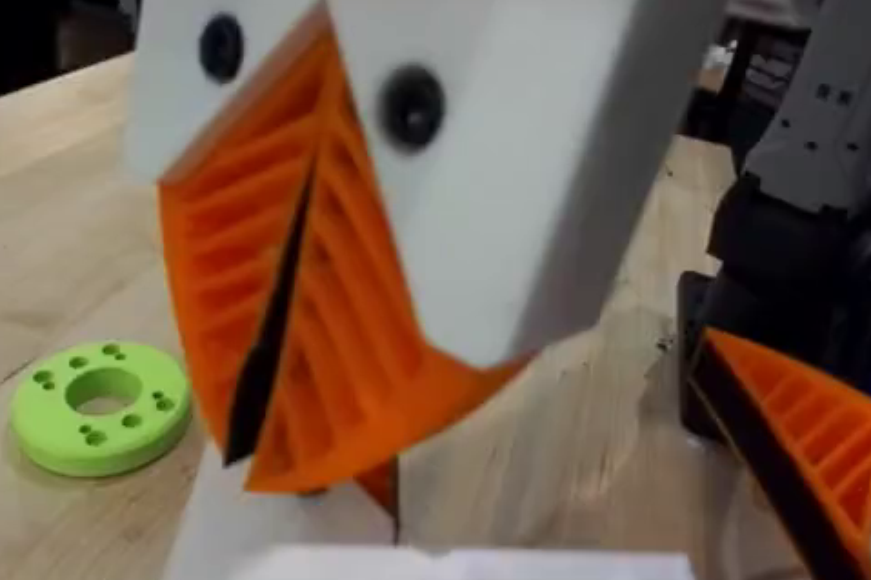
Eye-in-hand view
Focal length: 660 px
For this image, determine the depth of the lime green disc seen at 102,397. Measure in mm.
377 mm from the camera.
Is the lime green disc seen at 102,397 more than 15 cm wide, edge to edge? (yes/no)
no
